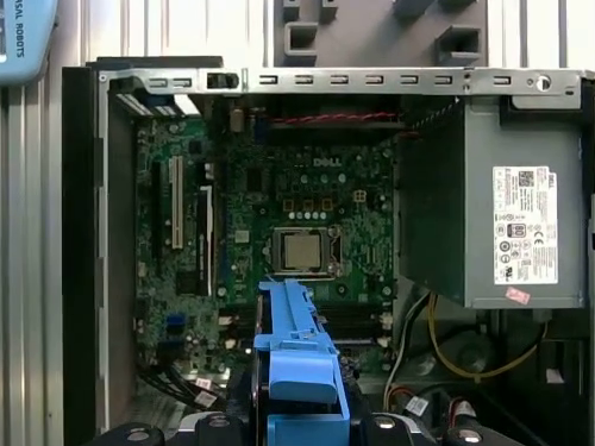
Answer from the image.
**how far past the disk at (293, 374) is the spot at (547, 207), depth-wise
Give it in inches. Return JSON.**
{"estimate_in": 7.7}

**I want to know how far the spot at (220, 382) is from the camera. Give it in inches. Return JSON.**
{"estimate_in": 17.4}

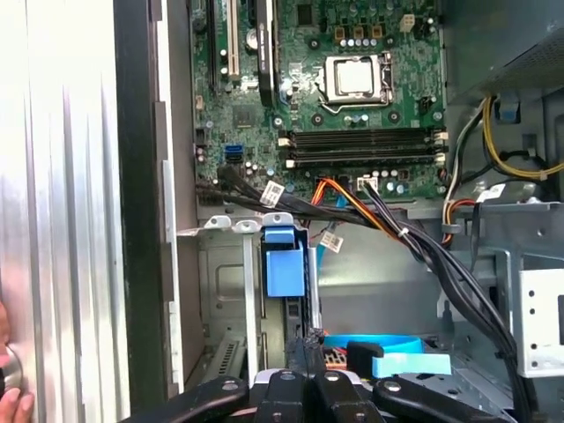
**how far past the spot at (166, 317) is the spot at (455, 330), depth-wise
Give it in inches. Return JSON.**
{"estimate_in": 6.2}

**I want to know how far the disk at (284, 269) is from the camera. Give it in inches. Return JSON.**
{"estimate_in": 7.9}

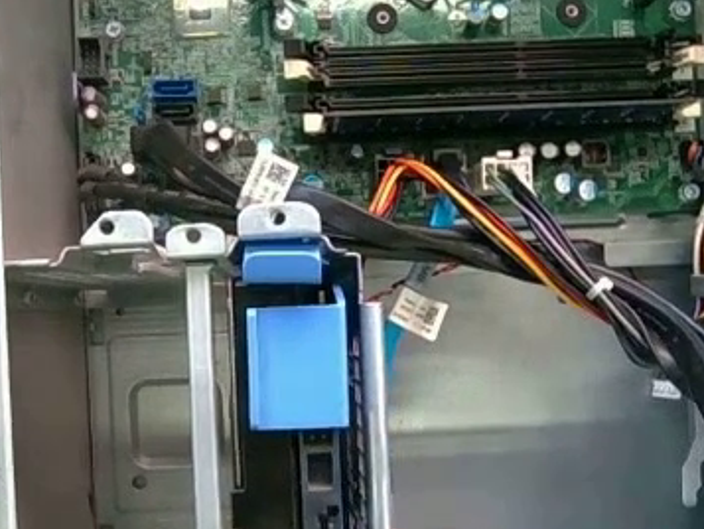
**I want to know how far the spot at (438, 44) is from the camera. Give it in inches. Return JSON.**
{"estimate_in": 12.3}

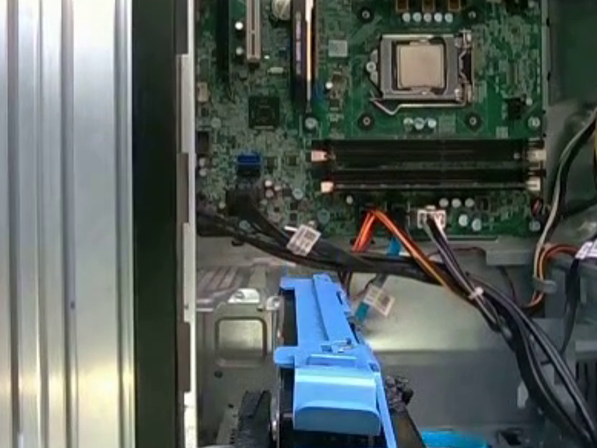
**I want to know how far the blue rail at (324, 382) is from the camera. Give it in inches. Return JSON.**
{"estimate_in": 5.1}

